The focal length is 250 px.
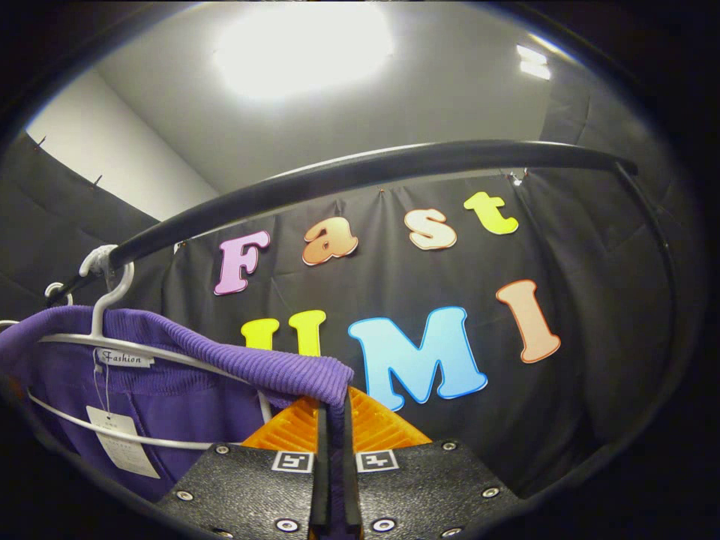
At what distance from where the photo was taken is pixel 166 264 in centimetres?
99.6

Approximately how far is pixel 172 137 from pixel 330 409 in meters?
2.827

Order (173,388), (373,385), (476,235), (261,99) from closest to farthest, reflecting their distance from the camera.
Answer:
(173,388), (373,385), (476,235), (261,99)

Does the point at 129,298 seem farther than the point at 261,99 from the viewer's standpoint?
No

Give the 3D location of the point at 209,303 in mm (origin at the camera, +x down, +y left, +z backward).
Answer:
(156, 619, -847)

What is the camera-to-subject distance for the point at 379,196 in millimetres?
1037

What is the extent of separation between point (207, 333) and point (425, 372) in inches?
31.12

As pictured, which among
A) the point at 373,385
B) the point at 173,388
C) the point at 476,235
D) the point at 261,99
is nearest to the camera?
the point at 173,388

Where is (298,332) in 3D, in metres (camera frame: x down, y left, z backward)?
(0.223, 0.191, -0.712)

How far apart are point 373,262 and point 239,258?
589 millimetres

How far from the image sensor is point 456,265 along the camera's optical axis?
0.742 meters

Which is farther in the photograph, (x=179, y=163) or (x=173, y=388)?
(x=179, y=163)

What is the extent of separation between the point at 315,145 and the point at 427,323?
2.168 m

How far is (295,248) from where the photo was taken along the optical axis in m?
0.933

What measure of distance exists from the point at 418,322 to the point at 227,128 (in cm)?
238.0

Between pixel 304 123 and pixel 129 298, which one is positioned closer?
pixel 129 298

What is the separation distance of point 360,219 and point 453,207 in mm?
391

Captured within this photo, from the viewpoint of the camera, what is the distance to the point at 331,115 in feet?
5.569

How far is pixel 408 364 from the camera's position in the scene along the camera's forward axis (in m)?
0.592

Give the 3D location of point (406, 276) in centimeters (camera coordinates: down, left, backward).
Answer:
(2.3, -15.1, -75.9)

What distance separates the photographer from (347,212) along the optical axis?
1.006 metres

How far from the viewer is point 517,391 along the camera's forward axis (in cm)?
47.4

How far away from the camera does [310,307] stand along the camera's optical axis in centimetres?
75.9
